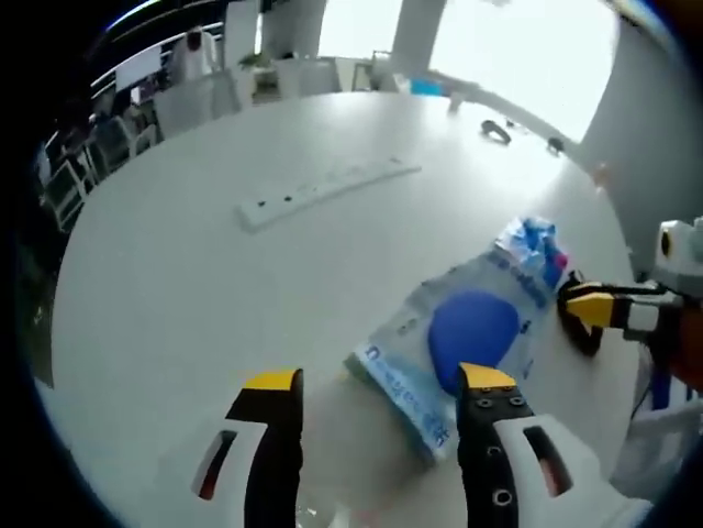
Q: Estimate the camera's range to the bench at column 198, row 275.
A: 18.6 cm
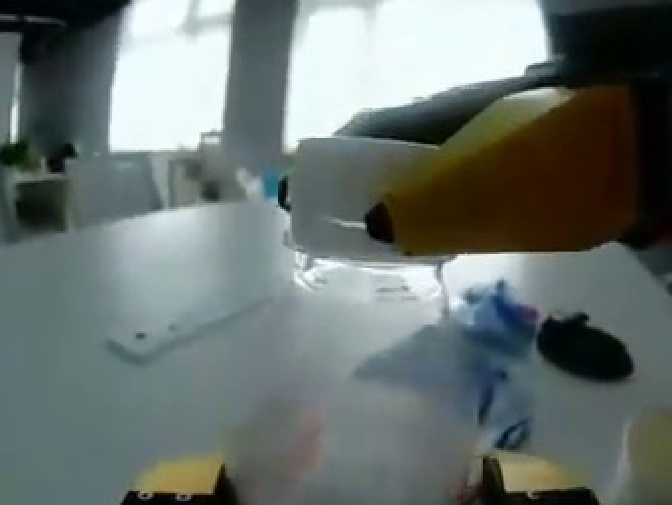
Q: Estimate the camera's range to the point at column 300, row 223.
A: 7.1 cm
